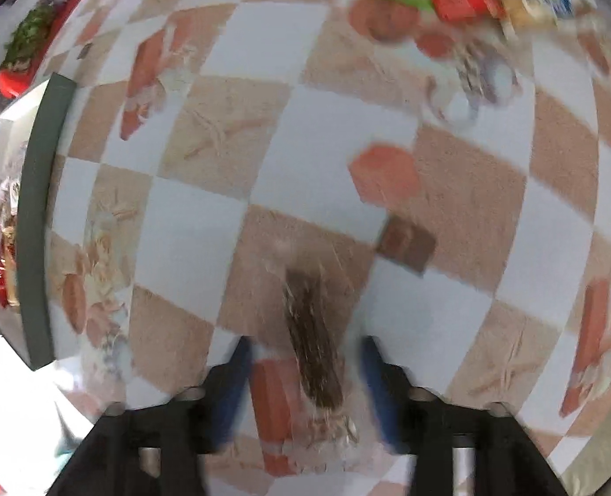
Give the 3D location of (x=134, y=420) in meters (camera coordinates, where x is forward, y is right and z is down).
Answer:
(0.061, -0.055, 0.053)

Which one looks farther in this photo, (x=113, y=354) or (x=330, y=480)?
(x=113, y=354)

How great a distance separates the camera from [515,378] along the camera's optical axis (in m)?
0.10

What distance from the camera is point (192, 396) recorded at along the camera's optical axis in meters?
0.07

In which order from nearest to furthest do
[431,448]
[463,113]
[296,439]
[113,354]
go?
1. [431,448]
2. [463,113]
3. [296,439]
4. [113,354]

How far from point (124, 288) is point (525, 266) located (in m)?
0.22

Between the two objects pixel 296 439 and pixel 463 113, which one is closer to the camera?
pixel 463 113

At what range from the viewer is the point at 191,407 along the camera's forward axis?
0.222ft

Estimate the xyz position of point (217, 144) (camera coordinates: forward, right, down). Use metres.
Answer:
(0.123, -0.043, -0.052)

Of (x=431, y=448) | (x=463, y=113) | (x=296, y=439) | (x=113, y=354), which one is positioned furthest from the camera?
(x=113, y=354)

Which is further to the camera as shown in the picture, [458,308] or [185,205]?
[185,205]

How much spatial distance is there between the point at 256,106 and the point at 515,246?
0.459ft

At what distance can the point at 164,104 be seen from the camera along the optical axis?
129 millimetres

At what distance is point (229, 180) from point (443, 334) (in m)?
0.12

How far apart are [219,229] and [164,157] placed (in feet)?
0.18

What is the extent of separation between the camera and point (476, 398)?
10.4 centimetres

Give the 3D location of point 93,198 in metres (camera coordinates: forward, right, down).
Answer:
(0.142, -0.144, -0.038)

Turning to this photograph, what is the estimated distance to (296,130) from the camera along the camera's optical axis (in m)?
0.12

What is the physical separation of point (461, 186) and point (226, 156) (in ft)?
0.36

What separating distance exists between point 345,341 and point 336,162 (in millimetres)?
79

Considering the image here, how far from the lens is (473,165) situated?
10.2 cm

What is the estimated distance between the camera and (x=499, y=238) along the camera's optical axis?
10.1cm

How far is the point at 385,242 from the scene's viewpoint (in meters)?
0.11
